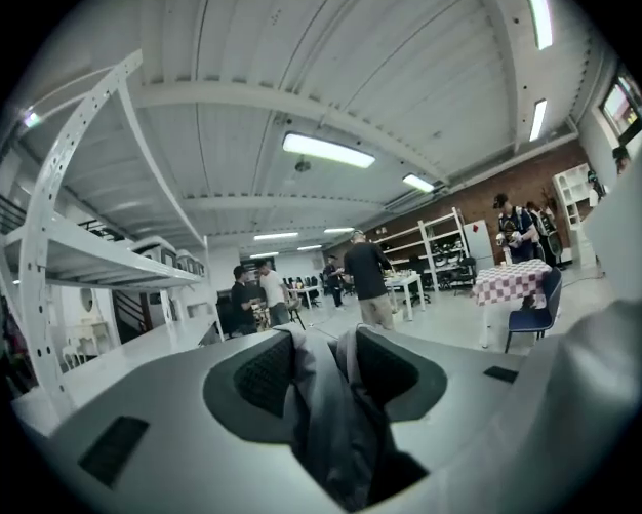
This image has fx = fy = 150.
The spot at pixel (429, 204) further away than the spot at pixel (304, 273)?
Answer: No
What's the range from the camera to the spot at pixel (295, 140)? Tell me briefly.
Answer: Its depth is about 125cm.
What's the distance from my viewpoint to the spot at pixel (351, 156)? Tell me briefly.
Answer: I'd estimate 161cm.
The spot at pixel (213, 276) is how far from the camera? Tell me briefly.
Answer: It's about 436cm away.
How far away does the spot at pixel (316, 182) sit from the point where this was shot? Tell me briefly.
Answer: About 268cm.
